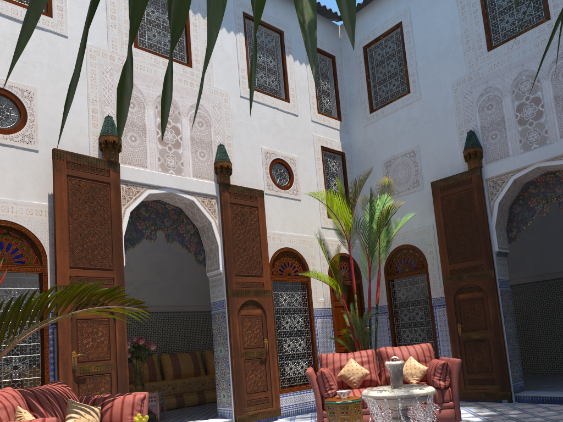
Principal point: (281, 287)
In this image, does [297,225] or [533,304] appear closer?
[297,225]

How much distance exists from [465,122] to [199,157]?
118 inches

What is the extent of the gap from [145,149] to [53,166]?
36.6 inches

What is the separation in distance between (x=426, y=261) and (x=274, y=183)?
2032mm

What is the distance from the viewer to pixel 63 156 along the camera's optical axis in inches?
156

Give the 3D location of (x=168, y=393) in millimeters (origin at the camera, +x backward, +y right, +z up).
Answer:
(-6127, -1437, -1358)

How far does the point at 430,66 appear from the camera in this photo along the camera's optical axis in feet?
19.0

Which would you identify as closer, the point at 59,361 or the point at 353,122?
the point at 59,361

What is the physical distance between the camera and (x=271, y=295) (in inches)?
207

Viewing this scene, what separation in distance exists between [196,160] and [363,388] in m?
2.82

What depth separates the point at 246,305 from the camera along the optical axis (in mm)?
5038

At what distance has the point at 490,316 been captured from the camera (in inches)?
201

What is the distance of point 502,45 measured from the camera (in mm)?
5120

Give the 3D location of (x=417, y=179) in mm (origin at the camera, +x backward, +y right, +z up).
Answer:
(-5887, 1657, 1310)

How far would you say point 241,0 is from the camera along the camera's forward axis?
571 cm

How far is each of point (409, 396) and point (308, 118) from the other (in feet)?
15.1

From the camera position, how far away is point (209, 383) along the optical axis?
257 inches

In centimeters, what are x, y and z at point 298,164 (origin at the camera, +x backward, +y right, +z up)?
(-595, 21, 152)

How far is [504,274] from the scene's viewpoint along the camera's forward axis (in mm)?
5213

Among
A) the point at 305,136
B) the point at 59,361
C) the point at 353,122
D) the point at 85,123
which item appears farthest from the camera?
the point at 353,122

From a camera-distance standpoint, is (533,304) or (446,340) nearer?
(446,340)

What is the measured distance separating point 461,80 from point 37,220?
4675 mm

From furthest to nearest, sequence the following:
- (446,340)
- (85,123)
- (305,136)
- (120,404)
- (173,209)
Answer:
(305,136) > (446,340) > (173,209) > (85,123) > (120,404)
